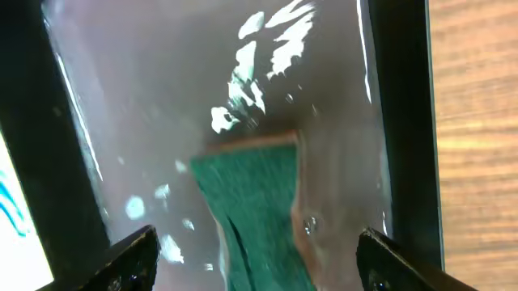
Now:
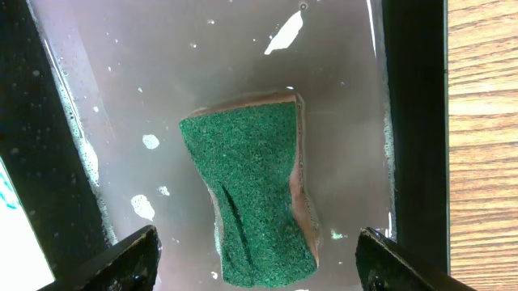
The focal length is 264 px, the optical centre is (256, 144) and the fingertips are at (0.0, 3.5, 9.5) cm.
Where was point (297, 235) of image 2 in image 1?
[299, 267]
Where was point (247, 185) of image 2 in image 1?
[251, 219]
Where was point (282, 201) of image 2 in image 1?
[284, 234]
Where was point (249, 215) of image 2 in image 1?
[253, 247]
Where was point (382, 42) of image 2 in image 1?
[375, 81]
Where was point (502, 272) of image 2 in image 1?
out of view
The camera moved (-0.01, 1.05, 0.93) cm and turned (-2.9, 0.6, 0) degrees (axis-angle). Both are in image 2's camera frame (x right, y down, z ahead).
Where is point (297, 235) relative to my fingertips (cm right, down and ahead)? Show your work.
Same point in image 1: (299, 267)
Lens distortion: small
Without the rotation = (299, 267) rotated by (2.9, -0.6, 0) degrees = (295, 251)
Parallax in y = 251 - 235 = 16 px
Pixels from centre = 251 - 144 = 107 px
Depth = (focal length * move down - pixels from centre * move ahead) / parallax = (264 * 1.05 - 107 * 0.93) / 16 = (277.2 - 99.51) / 16 = 177.69 / 16 = 11.1 cm
Right of the camera = (x - centre x) * depth / focal length = (297 - 256) * 11.1 / 264 = 1.7 cm
Down from the camera = (y - centre y) * depth / focal length = (235 - 144) * 11.1 / 264 = 3.8 cm
From the fingertips = (right, down, depth) - fingertips = (1.7, 3.8, 11.1) - (0.0, 3.5, 9.5) = (1.7, 0.3, 1.6) cm
Would closing now pinch that exact spot? maybe
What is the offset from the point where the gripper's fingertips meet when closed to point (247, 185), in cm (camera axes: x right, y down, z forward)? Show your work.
Same point in image 1: (251, 219)
Lens distortion: small
Without the rotation = (251, 219) rotated by (2.9, -0.6, 0) degrees = (248, 205)
Parallax in y = 205 - 185 = 20 px
Pixels from centre = 205 - 144 = 61 px
Depth = (focal length * move down - pixels from centre * move ahead) / parallax = (264 * 1.05 - 61 * 0.93) / 20 = (277.2 - 56.73) / 20 = 220.47 / 20 = 11.0 cm
Right of the camera = (x - centre x) * depth / focal length = (247 - 256) * 11.0 / 264 = -0.4 cm
Down from the camera = (y - centre y) * depth / focal length = (185 - 144) * 11.0 / 264 = 1.7 cm
From the fingertips = (right, down, depth) - fingertips = (-0.4, 1.7, 11.0) - (0.0, 3.5, 9.5) = (-0.4, -1.8, 1.5) cm
Would closing now pinch that exact spot? no
